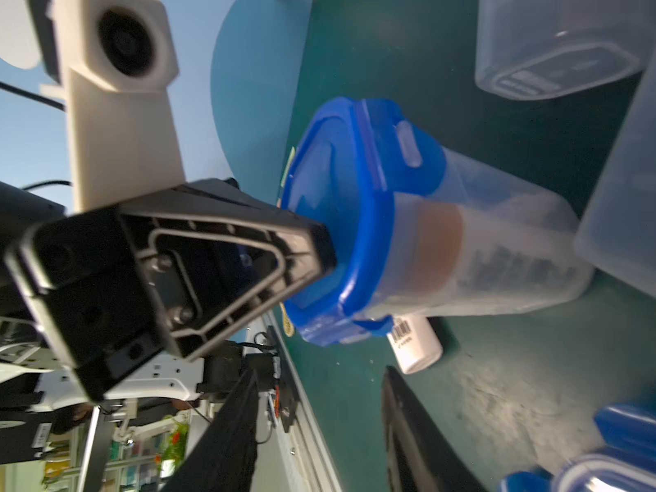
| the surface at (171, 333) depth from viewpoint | 4.5 inches |
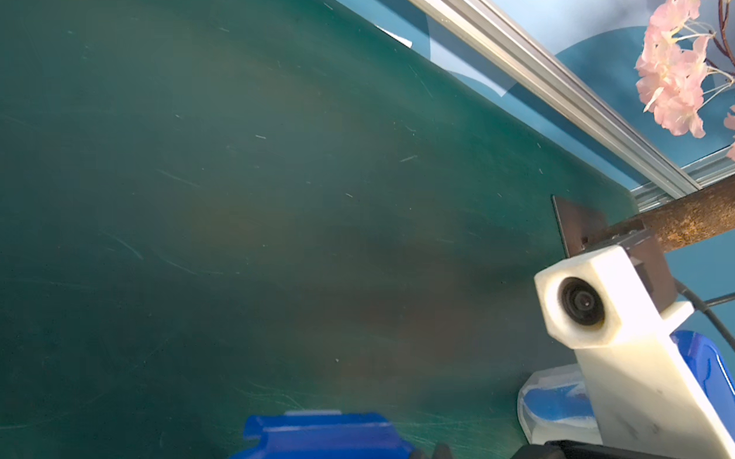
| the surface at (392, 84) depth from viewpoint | 12.5 inches |
